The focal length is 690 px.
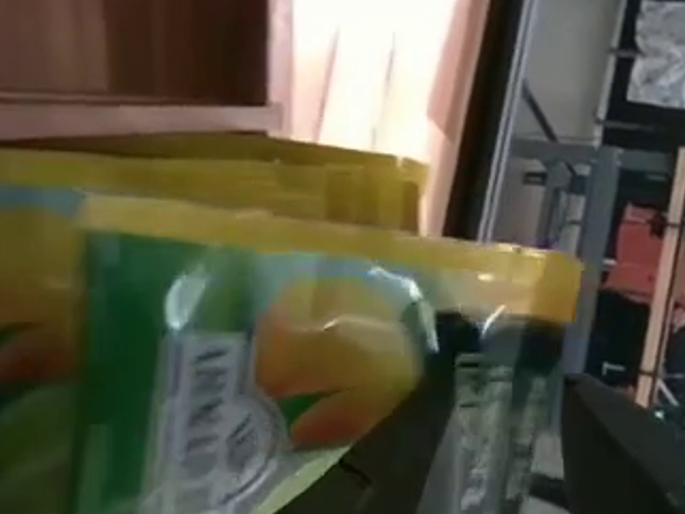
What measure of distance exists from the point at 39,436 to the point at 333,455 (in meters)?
0.04

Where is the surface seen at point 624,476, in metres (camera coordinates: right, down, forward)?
(0.031, 0.024, 0.072)

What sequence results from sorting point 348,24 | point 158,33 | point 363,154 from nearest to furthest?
point 363,154
point 158,33
point 348,24

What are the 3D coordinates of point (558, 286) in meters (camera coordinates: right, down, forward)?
(0.033, 0.005, 0.103)

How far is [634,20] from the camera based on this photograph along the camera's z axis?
4135mm

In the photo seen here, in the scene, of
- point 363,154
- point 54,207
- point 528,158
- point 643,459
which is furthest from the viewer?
point 528,158

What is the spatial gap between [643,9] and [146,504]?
471.0 centimetres

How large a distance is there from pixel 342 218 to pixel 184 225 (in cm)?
2.5

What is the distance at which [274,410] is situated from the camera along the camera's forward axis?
9.7 centimetres

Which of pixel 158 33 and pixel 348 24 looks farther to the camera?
pixel 348 24

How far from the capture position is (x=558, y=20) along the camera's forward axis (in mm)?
3207

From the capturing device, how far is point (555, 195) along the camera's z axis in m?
2.80

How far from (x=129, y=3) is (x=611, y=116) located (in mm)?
4414

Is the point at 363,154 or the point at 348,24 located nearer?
the point at 363,154

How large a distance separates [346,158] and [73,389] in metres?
0.05

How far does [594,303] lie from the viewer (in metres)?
2.62

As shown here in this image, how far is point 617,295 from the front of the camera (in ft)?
8.56

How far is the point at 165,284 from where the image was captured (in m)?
0.09

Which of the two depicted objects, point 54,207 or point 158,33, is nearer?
point 54,207

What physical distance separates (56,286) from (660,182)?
2830mm

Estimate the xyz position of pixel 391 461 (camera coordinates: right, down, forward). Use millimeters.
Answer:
(5, 22, 74)

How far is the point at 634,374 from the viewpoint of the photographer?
255.2 cm

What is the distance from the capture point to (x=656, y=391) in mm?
2550
